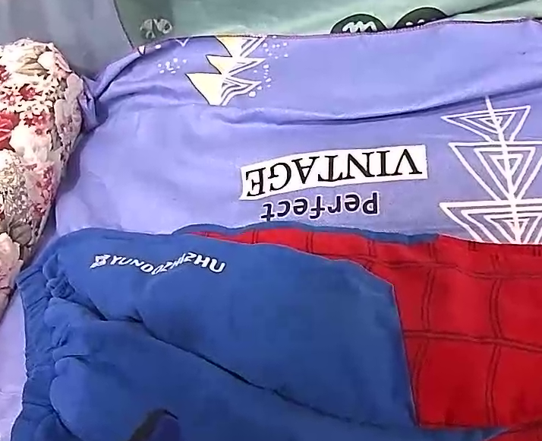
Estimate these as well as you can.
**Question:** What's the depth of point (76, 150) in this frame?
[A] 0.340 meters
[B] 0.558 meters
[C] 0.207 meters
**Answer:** [B] 0.558 meters

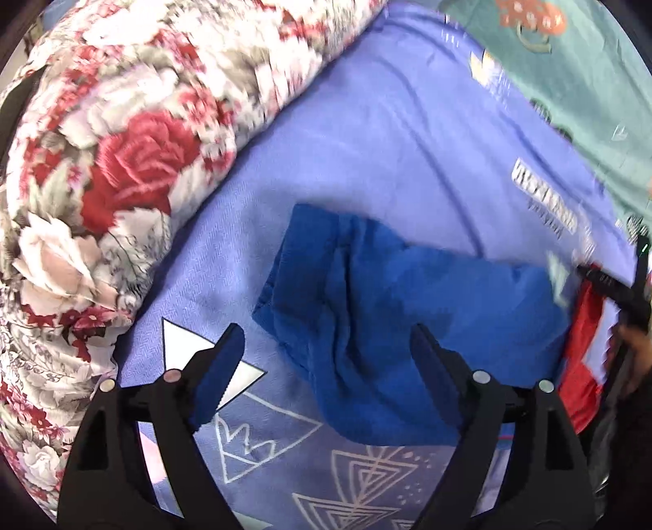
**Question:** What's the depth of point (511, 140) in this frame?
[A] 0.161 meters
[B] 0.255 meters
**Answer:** [B] 0.255 meters

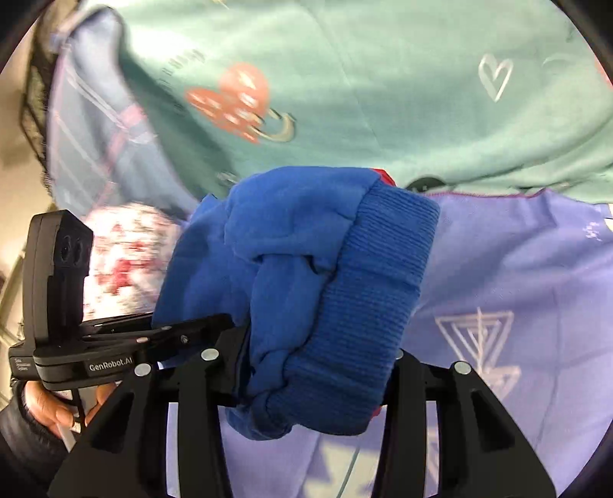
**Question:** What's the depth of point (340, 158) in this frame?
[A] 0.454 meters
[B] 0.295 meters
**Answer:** [B] 0.295 meters

